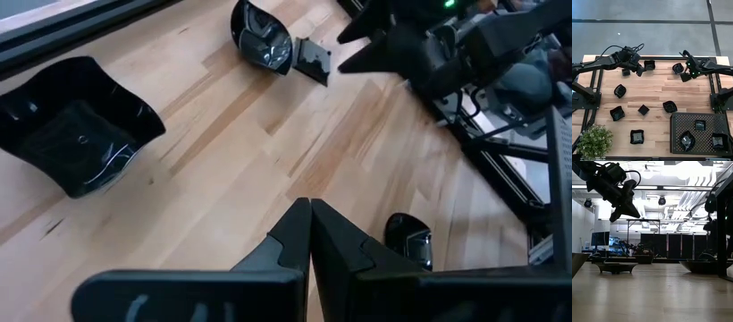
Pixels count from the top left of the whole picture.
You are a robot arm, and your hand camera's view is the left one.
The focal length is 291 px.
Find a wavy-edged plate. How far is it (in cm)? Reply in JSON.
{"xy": [76, 126], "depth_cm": 23.3}
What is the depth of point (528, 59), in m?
0.471
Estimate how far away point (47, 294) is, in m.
0.192
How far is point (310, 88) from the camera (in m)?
0.401
